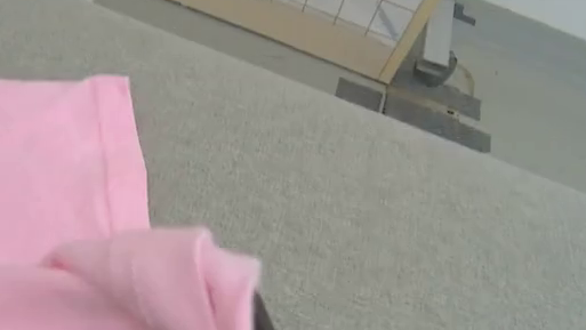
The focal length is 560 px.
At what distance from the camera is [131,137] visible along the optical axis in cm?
28.7

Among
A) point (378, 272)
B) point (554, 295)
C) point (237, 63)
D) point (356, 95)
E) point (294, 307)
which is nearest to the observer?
point (294, 307)

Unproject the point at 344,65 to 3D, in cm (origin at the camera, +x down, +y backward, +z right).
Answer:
(-15.1, -92.6, 7.6)

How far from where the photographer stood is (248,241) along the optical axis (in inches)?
10.74

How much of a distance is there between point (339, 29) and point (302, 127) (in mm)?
569

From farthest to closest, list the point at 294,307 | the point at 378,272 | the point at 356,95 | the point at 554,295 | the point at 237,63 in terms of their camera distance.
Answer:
the point at 356,95, the point at 237,63, the point at 554,295, the point at 378,272, the point at 294,307

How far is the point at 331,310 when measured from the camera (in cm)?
26.5

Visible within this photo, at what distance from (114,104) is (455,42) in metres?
0.83

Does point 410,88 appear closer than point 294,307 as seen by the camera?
No

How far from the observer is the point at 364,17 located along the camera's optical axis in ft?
2.81

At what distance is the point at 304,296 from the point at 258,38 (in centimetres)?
71.3

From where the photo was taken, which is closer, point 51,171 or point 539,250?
point 51,171

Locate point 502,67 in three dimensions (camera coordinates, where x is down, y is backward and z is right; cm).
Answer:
(-15.8, -104.6, 34.6)

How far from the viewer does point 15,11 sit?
1.085 ft

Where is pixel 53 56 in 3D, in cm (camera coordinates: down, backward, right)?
(-6.2, -31.5, -13.5)

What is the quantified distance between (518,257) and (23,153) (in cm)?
26.6

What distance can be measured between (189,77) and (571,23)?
824 mm

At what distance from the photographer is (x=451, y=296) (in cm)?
29.3

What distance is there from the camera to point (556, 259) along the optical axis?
33.6 centimetres

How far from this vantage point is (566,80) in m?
1.07

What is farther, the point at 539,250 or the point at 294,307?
the point at 539,250

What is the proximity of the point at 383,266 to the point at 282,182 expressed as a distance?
0.221 ft

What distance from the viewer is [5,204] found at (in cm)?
24.0
